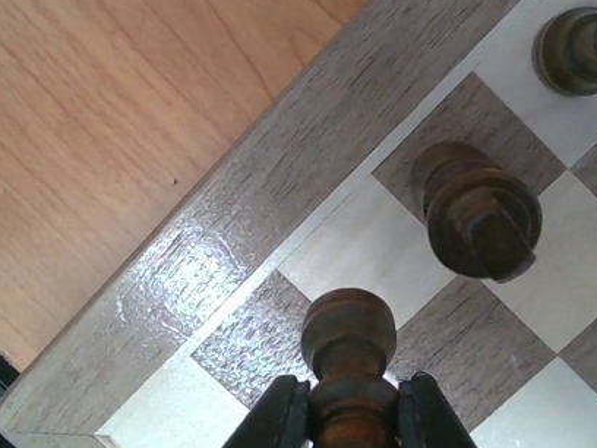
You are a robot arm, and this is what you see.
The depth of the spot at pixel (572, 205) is 11.9 cm.
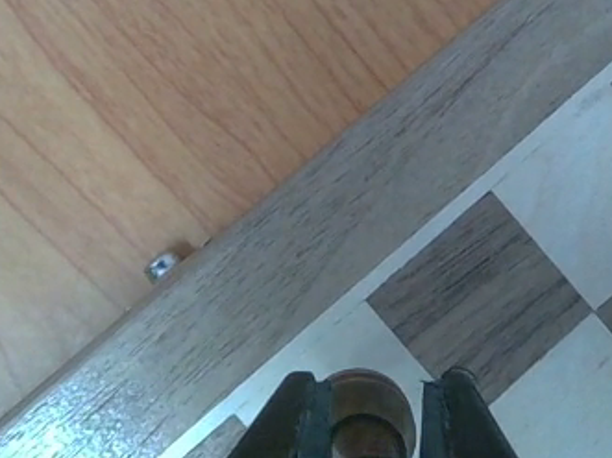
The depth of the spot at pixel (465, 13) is 15.4 cm.
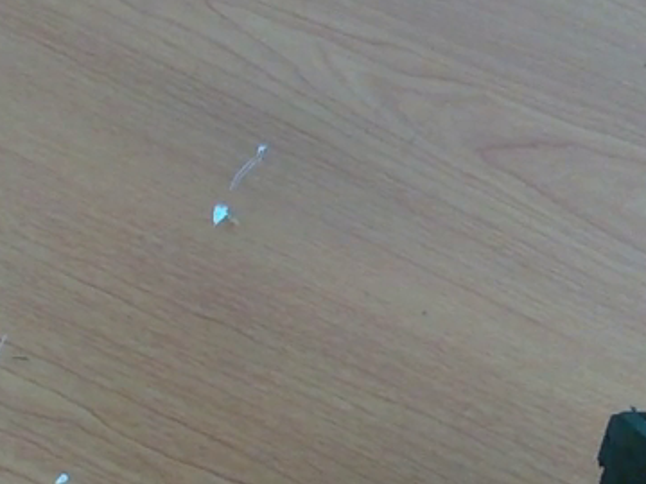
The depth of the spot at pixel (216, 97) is 29.0 cm.
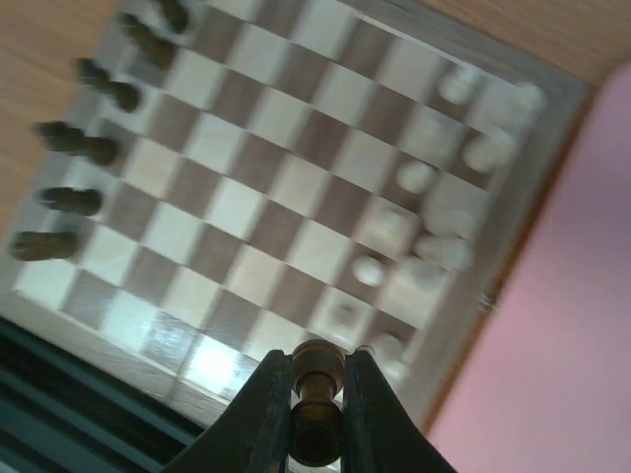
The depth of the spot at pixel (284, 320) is 23.6 cm.
